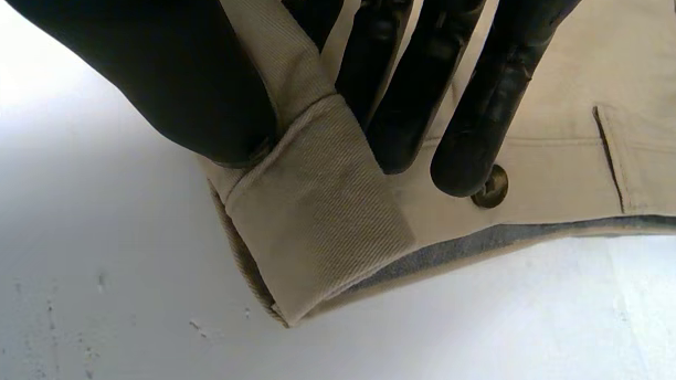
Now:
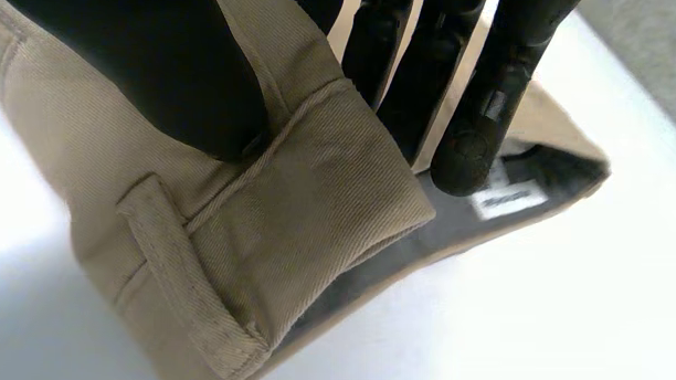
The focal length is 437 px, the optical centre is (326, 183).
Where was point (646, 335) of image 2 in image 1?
out of view
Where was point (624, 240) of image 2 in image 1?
out of view
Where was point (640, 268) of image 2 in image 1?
out of view
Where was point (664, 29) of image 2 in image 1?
out of view
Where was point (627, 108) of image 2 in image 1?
out of view
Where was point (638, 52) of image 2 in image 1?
out of view
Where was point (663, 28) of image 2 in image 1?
out of view
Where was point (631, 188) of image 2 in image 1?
out of view
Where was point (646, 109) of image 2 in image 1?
out of view
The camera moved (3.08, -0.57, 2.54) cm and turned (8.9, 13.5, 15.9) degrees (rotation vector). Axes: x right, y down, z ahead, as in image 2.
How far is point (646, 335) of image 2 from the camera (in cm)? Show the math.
Same point in image 1: out of view, so can't triangulate
Depth: about 27.0 cm
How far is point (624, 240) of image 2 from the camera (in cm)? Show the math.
Same point in image 1: out of view, so can't triangulate
Depth: about 32.0 cm
